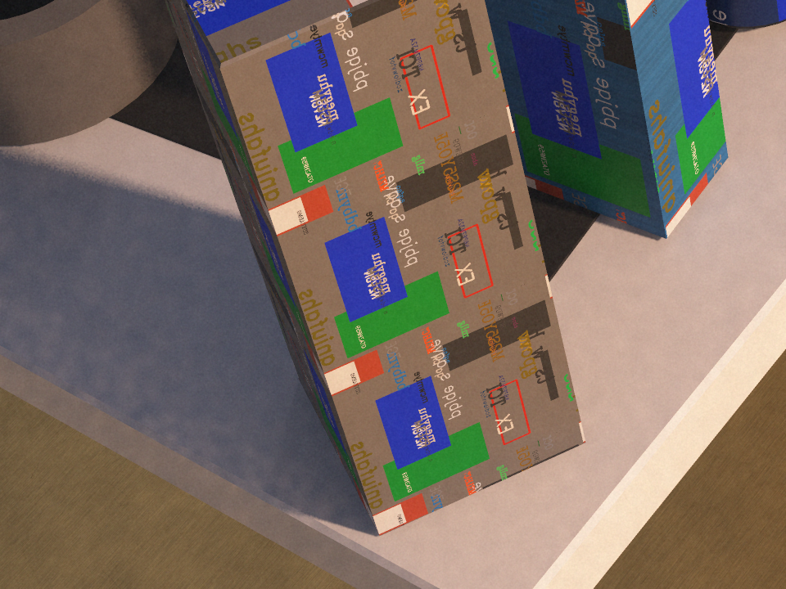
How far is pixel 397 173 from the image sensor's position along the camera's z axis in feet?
2.276

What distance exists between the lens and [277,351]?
851 millimetres

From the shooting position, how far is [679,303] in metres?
0.832

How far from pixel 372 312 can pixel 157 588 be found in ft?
3.383

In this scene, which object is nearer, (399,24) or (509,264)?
(399,24)

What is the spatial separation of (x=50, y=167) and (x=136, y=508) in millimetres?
872

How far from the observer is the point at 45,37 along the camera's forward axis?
2.950 ft

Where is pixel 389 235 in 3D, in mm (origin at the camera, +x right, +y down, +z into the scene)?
(-1, -16, 708)

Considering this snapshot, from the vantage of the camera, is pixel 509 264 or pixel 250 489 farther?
pixel 250 489

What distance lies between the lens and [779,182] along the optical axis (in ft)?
2.810

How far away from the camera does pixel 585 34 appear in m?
0.792

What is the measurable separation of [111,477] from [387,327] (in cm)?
108.8

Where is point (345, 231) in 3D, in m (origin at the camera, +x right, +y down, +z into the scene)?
(-0.013, -0.017, 0.701)

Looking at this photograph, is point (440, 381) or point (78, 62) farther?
point (78, 62)

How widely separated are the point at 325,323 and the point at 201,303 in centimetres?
15.6

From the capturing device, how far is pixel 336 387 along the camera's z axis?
2.434 feet

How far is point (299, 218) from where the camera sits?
2.267ft

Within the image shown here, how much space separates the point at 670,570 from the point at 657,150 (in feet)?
2.869

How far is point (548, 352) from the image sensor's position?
0.767 m

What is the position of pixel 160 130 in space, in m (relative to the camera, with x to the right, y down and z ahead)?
(-0.082, -0.058, 0.926)

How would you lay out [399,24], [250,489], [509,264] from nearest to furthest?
1. [399,24]
2. [509,264]
3. [250,489]

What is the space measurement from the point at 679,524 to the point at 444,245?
991mm

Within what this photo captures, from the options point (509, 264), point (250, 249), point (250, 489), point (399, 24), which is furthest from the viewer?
point (250, 249)
